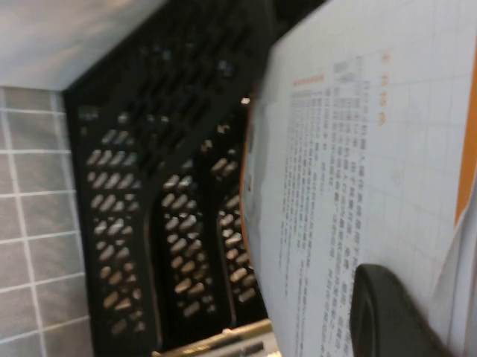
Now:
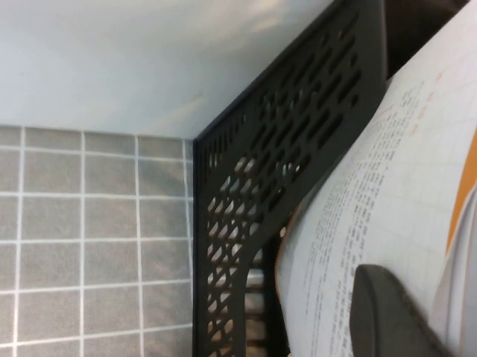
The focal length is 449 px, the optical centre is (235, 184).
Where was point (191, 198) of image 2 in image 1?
[68, 151]
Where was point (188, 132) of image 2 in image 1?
[58, 83]
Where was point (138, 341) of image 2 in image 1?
[30, 294]
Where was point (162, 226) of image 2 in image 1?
[41, 180]
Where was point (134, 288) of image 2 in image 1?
[20, 244]
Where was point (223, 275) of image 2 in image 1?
[117, 222]
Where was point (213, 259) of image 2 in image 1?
[103, 209]
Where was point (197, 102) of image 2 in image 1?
[72, 50]
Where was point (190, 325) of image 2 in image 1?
[81, 273]
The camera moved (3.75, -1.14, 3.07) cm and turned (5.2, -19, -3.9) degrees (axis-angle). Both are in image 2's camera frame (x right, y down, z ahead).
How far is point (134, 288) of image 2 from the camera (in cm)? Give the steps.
In image 1: (20, 244)
Lens distortion: small
Corrected for the turn = (20, 244) rotated by (-5.2, 19, 3.9) degrees = (177, 270)
Parallax in x = 177 - 134 = 43 px
Pixels from centre = 177 - 235 = -58 px
Depth = (focal length * move right - pixels from centre * move ahead) / parallax = (449 * 3.75 - (-58) * 3.07) / 43 = (1683.75 - (-178.06)) / 43 = 1861.81 / 43 = 43.3 cm
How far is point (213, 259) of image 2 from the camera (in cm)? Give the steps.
In image 1: (103, 209)
Lens distortion: small
Corrected for the turn = (103, 209) rotated by (-5.2, 19, 3.9) degrees = (252, 245)
Parallax in x = 252 - 213 = 39 px
Pixels from centre = 252 - 235 = 17 px
Depth = (focal length * move right - pixels from centre * move ahead) / parallax = (449 * 3.75 - 17 * 3.07) / 39 = (1683.75 - 52.19) / 39 = 1631.56 / 39 = 41.8 cm
